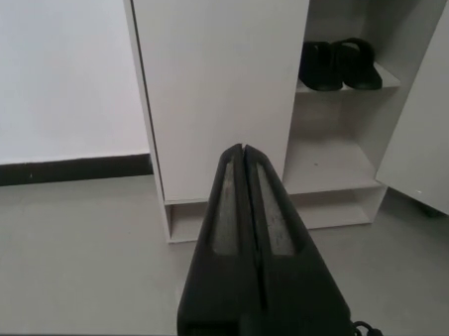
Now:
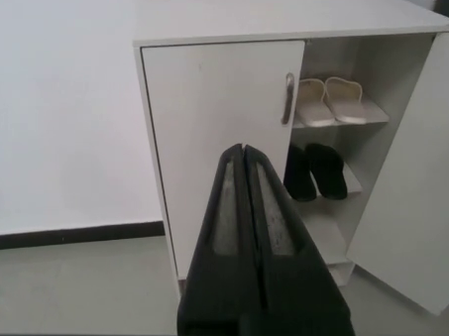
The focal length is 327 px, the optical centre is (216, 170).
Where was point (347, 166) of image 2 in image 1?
[377, 63]
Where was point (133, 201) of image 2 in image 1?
[113, 125]
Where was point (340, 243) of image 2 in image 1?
[366, 166]
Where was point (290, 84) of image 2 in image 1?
out of view
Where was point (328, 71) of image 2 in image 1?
out of view
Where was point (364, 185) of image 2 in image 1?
[402, 76]
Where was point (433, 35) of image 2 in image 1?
out of view
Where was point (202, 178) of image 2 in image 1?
[192, 20]
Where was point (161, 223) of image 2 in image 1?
[147, 158]
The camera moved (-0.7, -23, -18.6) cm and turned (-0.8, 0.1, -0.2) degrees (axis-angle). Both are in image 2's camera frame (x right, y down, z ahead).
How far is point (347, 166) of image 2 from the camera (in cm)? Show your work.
Same point in image 1: (377, 63)
Lens distortion: small
Corrected for the turn = (377, 63) rotated by (0.8, -0.1, 0.2) degrees = (377, 59)
Parallax in y = 59 - 166 = -107 px
Pixels from centre = 59 - 170 = -111 px
Depth = (focal length * move down - pixels from centre * move ahead) / parallax = (327 * (-23) - (-111) * (-18.6)) / (-107) = (-7521 - 2064.6) / (-107) = -9585.6 / (-107) = 89.6 cm
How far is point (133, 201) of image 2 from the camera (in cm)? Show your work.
Same point in image 1: (113, 125)
Lens distortion: small
Corrected for the turn = (113, 125) rotated by (0.8, -0.1, 0.2) degrees = (112, 120)
Parallax in y = 120 - 201 = -81 px
Pixels from centre = 120 - 170 = -50 px
Depth = (focal length * move down - pixels from centre * move ahead) / parallax = (327 * (-23) - (-50) * (-18.6)) / (-81) = (-7521 - 930) / (-81) = -8451 / (-81) = 104.3 cm
